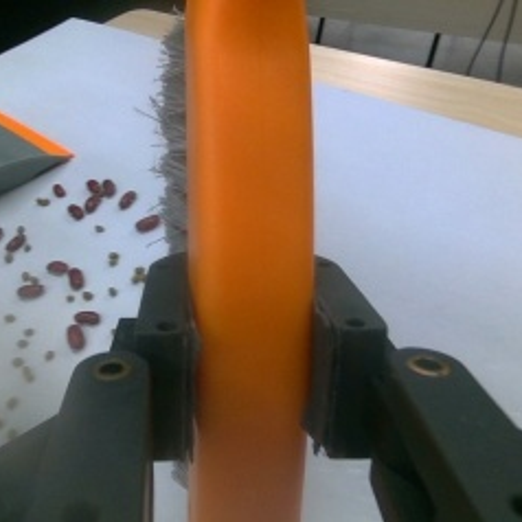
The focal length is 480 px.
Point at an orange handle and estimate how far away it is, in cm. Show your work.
Location: (251, 150)
Edge pixels: (190, 263), (313, 262)
Span in pixels = sqrt((313 - 190)^2 + (263 - 262)^2) = 123 px
Real span ≈ 2.1 cm
Depth = focal length * real span / span in pixels = 480 * 2.1 / 123 = 8.2 cm
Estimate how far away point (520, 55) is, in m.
1.199
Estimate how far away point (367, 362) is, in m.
0.074
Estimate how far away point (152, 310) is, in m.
0.083
